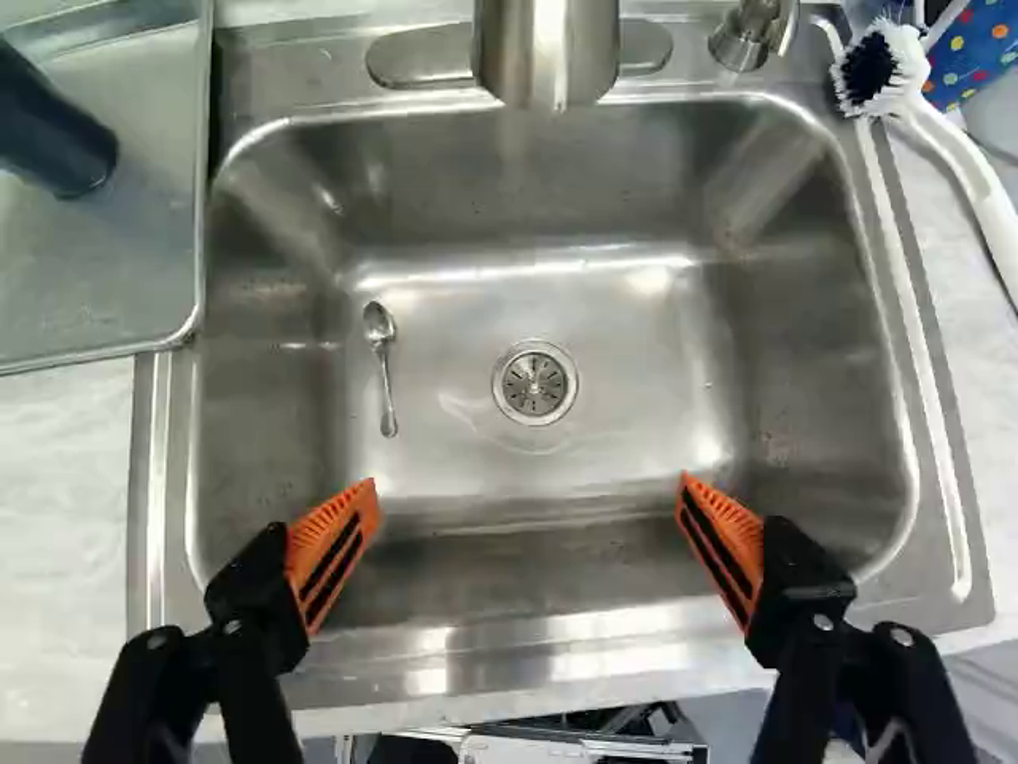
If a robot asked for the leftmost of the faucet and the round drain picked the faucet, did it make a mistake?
yes

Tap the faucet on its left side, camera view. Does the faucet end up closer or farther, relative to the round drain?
farther

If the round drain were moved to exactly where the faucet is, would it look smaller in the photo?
no

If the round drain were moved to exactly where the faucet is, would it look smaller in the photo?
no

